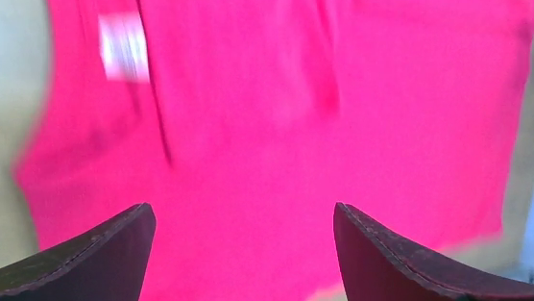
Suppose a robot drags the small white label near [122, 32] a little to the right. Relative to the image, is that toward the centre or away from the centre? Toward the centre
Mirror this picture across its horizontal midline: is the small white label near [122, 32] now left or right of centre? Left
